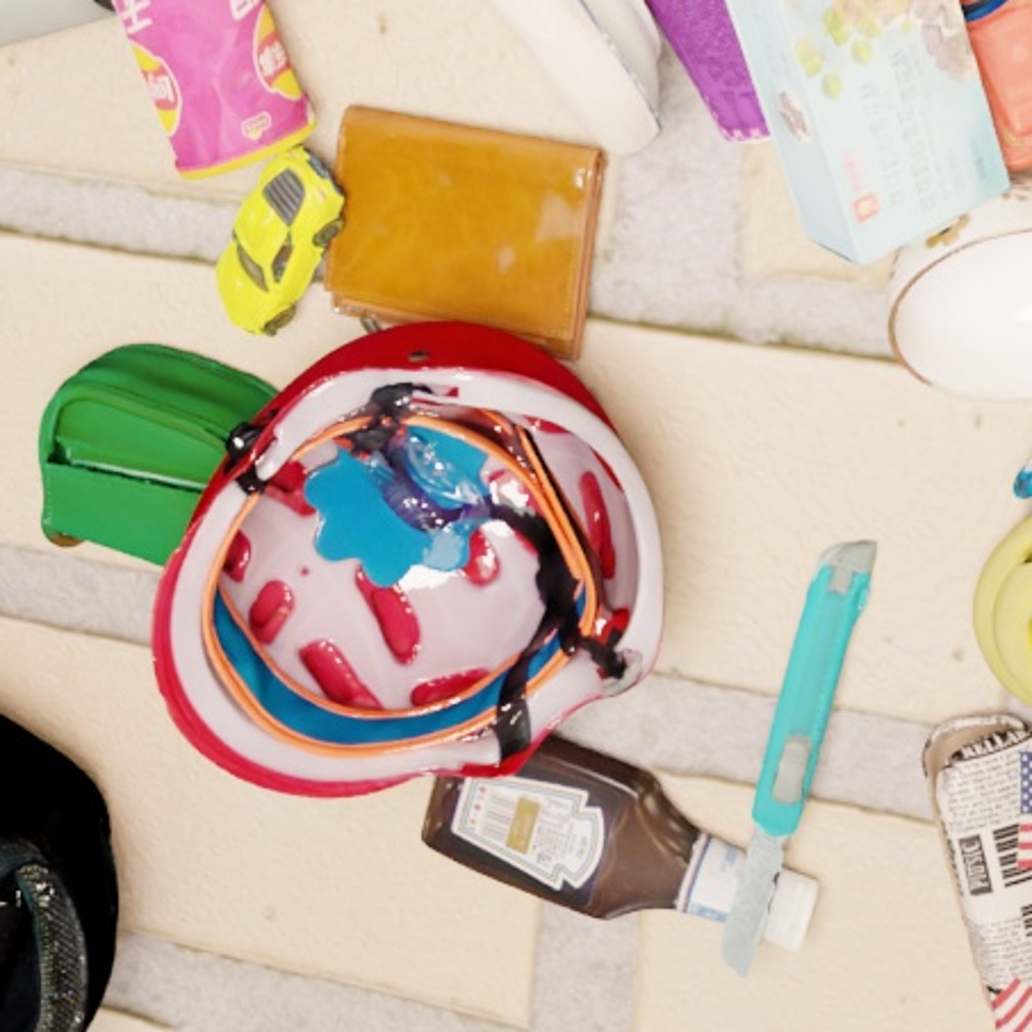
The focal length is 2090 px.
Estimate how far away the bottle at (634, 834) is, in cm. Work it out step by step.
Edge pixels: (436, 783), (807, 934)
True span: about 19.9 cm
Span in pixels = sqrt((807 - 436)^2 + (934 - 783)^2) = 401 px
Distance from the camera = focal length * true span / span in pixels = 2090 * 19.9 / 401 = 103.7 cm
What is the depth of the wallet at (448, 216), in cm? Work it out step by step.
Edge pixels: (333, 165), (601, 207)
True span: about 13.0 cm
Span in pixels = sqrt((601 - 333)^2 + (207 - 165)^2) = 271 px
Distance from the camera = focal length * true span / span in pixels = 2090 * 13.0 / 271 = 100.3 cm
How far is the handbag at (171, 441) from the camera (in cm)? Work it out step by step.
Edge pixels: (191, 352), (66, 546)
True span: about 11.8 cm
Span in pixels = sqrt((191 - 66)^2 + (546 - 352)^2) = 231 px
Distance from the camera = focal length * true span / span in pixels = 2090 * 11.8 / 231 = 106.8 cm
